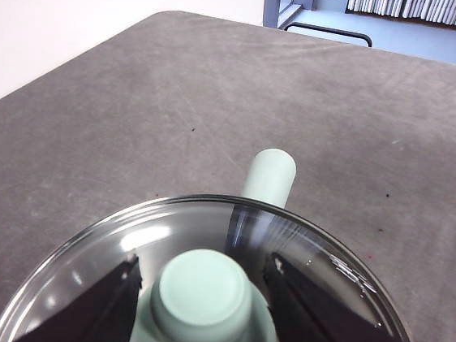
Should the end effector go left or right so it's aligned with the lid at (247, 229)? right
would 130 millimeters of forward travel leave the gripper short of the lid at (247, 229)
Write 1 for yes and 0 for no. 0
